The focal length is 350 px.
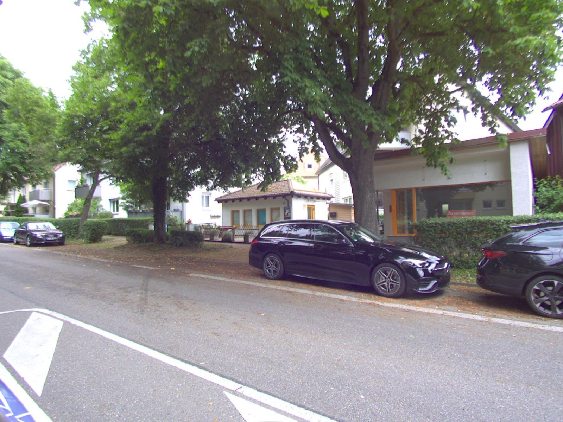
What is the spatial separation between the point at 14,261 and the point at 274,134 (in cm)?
1052

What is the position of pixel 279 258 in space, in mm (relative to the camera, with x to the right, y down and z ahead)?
(-43, 1092, 8282)

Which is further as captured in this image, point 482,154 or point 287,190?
point 287,190

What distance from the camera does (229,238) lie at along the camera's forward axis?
20.1 meters

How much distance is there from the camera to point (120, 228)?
27.0 meters

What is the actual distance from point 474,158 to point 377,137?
554cm

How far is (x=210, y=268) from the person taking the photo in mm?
10483

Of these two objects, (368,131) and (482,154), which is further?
(482,154)

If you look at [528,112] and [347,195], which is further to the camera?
[347,195]

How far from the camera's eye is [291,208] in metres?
21.1

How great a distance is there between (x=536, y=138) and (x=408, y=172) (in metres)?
4.30

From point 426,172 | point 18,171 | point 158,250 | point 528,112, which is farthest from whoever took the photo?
point 18,171

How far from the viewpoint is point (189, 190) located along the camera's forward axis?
63.7 feet

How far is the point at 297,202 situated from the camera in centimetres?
2151

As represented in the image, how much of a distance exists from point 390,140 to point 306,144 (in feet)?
19.5

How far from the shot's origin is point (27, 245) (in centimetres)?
1936

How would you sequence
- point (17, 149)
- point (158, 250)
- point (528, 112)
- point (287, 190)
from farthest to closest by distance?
point (17, 149), point (287, 190), point (158, 250), point (528, 112)

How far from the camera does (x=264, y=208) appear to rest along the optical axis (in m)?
22.3

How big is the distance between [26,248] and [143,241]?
22.4ft

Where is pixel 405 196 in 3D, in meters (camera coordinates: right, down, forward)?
(5.71, -0.64, 16.30)

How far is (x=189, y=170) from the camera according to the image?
18.8 m

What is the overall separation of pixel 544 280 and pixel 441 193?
46.0 feet

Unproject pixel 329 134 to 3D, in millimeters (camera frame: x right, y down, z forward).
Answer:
(1481, -2299, 10882)
